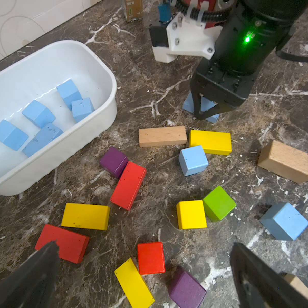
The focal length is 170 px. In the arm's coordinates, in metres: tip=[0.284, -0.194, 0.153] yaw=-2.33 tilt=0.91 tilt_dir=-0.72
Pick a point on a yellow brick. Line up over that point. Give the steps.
Yellow brick: at (211, 142)
Where the gripper would land: (150, 244)
Error right in the picture ~ 0.095 m
Error up in the picture ~ 0.130 m
Picture right, in the arm's axes = (cos(yaw), sin(yaw)) = (cos(-2.33), sin(-2.33)) = (-0.688, -0.725)
Picture up, in the arm's axes = (-sin(yaw), cos(yaw)) = (0.725, -0.688)
Move = error right * picture right + error up * picture up = 0.095 * (-0.688, -0.725) + 0.130 * (0.725, -0.688) = (0.029, -0.158) m
New position = tip + move = (0.284, -0.194) + (0.029, -0.158) = (0.313, -0.352) m
Distance to move = sqrt(0.029**2 + (-0.158)**2) = 0.161 m
Lined up before the move (within 0.02 m)? 0.161 >= 0.02, so no
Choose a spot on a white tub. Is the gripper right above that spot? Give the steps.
White tub: at (110, 77)
Where the gripper would land: (150, 244)
Error right in the picture ~ -0.054 m
Error up in the picture ~ 0.209 m
Picture right, in the arm's axes = (cos(yaw), sin(yaw)) = (cos(-2.33), sin(-2.33)) = (-0.688, -0.725)
Picture up, in the arm's axes = (-sin(yaw), cos(yaw)) = (0.725, -0.688)
Move = error right * picture right + error up * picture up = -0.054 * (-0.688, -0.725) + 0.209 * (0.725, -0.688) = (0.189, -0.105) m
New position = tip + move = (0.284, -0.194) + (0.189, -0.105) = (0.473, -0.299) m
Distance to move = sqrt(0.189**2 + (-0.105)**2) = 0.216 m
Lined up (within 0.02 m)? 0.216 >= 0.02, so no
